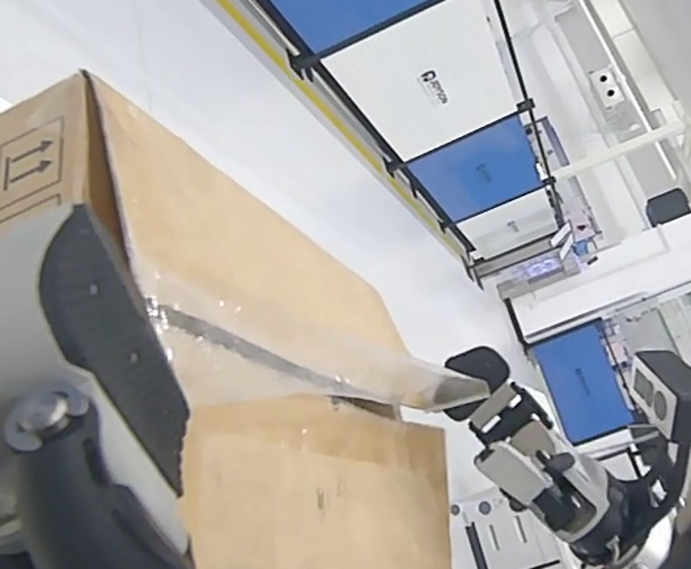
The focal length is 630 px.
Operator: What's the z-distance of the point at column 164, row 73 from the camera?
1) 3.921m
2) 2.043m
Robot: 2)
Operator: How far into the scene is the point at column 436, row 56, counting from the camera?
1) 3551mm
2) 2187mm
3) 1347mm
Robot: 1)
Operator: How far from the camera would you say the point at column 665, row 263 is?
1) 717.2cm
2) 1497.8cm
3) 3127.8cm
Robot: 1)
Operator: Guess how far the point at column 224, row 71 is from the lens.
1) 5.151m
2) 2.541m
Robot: 2)
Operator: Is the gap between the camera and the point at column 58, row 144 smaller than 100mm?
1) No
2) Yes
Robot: 1)
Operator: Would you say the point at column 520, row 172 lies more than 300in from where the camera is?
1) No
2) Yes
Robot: 1)
